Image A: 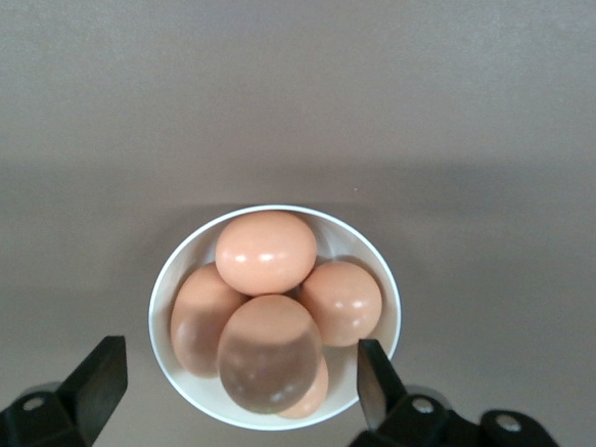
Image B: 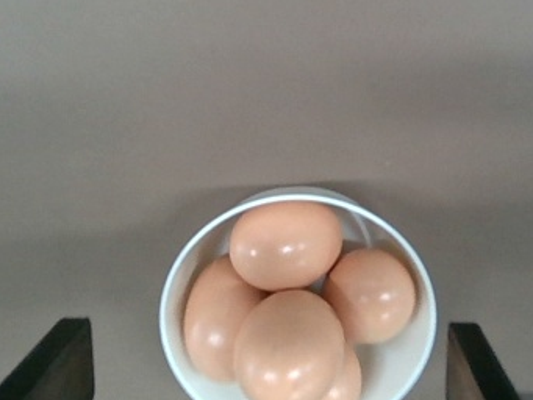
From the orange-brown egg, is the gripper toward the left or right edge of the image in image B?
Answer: left
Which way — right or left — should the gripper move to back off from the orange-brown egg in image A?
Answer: right
